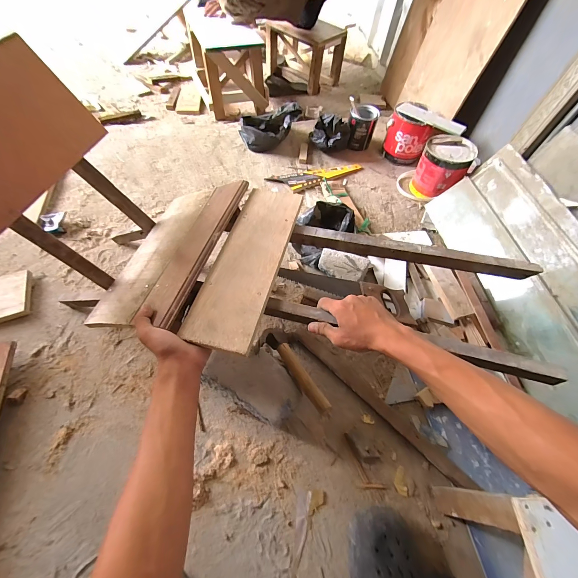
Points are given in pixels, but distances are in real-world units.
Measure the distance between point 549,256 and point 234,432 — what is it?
2.731 ft

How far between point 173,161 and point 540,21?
113.9 centimetres

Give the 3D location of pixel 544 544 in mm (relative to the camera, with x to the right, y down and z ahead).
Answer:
(318, 318, 349)

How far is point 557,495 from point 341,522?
1.284 ft

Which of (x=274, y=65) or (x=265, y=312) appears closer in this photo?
(x=265, y=312)

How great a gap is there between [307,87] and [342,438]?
1.525 meters

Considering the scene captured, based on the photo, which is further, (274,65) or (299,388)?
(274,65)

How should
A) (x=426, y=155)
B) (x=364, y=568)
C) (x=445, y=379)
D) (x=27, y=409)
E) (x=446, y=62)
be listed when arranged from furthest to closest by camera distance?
(x=446, y=62)
(x=426, y=155)
(x=27, y=409)
(x=364, y=568)
(x=445, y=379)

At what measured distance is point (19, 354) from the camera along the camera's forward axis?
0.634 metres

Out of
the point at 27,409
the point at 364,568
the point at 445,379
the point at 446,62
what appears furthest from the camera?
the point at 446,62

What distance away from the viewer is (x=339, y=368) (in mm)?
659

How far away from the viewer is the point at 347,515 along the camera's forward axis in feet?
1.723

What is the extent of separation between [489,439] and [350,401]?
0.350 meters

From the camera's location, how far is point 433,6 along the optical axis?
106.2 centimetres

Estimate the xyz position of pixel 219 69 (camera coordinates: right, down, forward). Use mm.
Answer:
(-268, -838, 1074)

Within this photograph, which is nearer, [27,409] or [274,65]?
[27,409]

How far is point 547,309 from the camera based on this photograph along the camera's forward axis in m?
0.643

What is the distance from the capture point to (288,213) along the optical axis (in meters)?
0.557

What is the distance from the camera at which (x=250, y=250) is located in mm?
505

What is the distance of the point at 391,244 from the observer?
0.529 metres

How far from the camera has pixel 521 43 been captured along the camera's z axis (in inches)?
31.24

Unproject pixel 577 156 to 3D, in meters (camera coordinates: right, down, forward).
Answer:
(0.686, -0.315, 0.667)

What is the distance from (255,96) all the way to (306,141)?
0.337m
